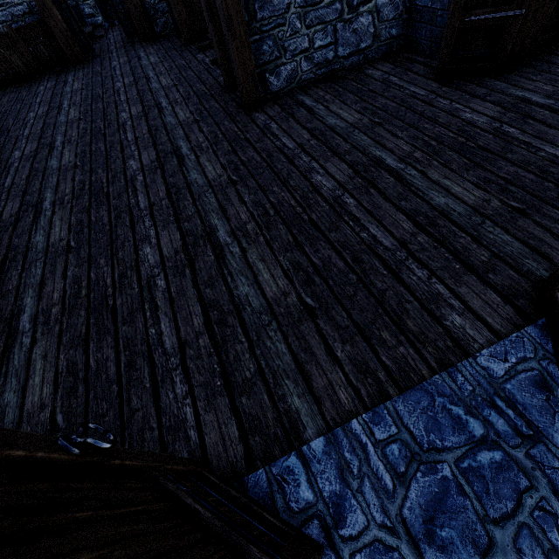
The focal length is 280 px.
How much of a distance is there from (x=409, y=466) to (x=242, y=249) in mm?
2062

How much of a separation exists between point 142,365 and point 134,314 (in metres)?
0.51

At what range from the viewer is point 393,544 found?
1344mm

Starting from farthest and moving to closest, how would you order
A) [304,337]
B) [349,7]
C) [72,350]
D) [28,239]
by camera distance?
[349,7], [28,239], [72,350], [304,337]

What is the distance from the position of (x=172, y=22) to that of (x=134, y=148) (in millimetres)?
6349

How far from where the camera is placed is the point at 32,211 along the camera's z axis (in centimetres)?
376

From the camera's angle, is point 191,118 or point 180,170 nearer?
point 180,170

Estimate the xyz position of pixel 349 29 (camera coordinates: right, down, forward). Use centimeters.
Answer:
(109, -388, 433)

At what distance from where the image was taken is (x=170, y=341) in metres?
2.22

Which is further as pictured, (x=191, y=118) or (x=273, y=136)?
(x=191, y=118)

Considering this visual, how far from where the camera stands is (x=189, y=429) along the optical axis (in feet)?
5.95

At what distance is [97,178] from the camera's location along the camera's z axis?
13.1ft

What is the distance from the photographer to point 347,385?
181 centimetres

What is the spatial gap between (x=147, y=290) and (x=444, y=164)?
10.6 feet

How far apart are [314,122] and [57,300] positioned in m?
3.72

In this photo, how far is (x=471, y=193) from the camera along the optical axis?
2.60m

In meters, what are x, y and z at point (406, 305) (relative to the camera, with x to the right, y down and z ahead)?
(0.94, 0.19, 2.06)

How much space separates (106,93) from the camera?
6199 millimetres

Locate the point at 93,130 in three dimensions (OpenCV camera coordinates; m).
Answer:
(-3.38, -2.70, 5.06)

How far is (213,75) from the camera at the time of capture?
5.69 meters

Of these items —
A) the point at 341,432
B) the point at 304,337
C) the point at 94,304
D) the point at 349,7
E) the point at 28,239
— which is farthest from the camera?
the point at 349,7

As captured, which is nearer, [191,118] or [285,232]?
[285,232]

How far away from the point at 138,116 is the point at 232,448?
5704 mm
